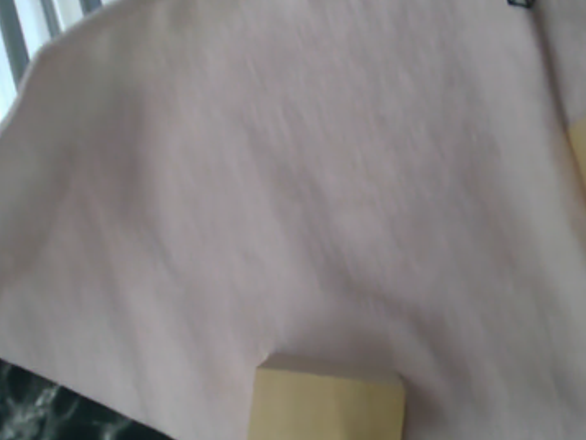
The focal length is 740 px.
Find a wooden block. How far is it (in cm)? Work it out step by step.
Pixel: (327, 406)
Edge pixels: (252, 411), (400, 426)
Apparent size = sqrt((400 - 252)**2 + (426 - 411)**2) = 149 px
Actual size ~ 5.7 cm
Depth = focal length * actual size / apparent size = 740 * 5.7 / 149 = 28.3 cm
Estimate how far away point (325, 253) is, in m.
0.342
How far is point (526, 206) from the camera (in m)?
0.340
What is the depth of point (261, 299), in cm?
34.2
